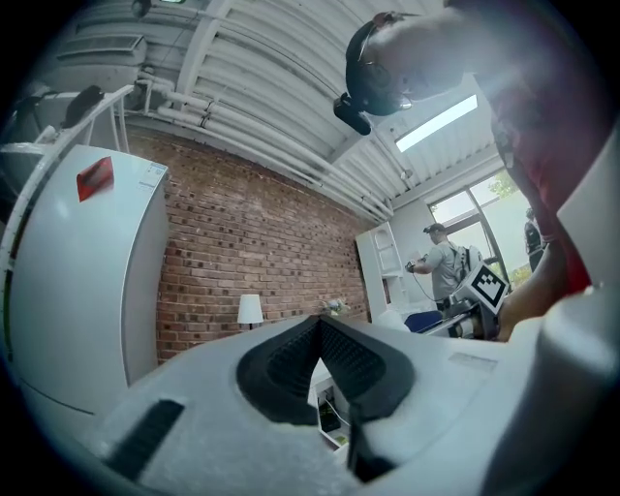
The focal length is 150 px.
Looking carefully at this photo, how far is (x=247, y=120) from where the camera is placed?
998 mm

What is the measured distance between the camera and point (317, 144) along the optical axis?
1.710 metres

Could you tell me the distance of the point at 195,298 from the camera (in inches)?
30.26

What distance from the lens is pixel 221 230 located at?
1.032 metres

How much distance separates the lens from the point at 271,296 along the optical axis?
44.10 inches

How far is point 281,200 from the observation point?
1.546 meters

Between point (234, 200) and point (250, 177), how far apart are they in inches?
13.94

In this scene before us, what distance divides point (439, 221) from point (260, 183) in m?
3.326

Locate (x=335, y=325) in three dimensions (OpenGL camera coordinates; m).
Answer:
(0.016, -0.053, -0.091)

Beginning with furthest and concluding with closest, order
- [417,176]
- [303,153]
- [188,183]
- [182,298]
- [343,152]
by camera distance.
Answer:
[417,176], [343,152], [303,153], [188,183], [182,298]

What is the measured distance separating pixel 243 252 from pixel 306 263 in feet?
2.054

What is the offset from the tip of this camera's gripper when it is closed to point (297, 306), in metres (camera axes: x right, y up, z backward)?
(-0.136, -0.477, -1.127)

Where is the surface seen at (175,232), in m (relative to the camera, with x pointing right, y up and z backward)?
(-0.953, 0.103, -0.803)

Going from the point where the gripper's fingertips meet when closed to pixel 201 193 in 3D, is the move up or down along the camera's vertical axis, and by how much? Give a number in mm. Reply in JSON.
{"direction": "up", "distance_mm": 494}

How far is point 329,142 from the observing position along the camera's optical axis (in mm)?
1704

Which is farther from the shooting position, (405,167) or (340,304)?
(405,167)

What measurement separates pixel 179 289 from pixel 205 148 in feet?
4.383

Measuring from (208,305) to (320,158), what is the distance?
68.58 inches

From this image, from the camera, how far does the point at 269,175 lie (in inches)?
61.29

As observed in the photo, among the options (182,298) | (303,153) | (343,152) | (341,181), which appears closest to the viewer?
(182,298)

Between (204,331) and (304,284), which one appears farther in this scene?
(304,284)

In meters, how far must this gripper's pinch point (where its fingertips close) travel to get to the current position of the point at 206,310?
1.039

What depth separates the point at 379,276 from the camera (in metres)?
1.781

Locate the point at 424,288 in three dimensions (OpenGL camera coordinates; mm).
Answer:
(1990, -737, -2179)

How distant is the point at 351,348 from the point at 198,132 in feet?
6.284

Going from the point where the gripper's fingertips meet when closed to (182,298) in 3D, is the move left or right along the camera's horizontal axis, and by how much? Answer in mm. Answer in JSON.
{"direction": "left", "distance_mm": 825}

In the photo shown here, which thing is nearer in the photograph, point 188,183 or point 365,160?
point 188,183
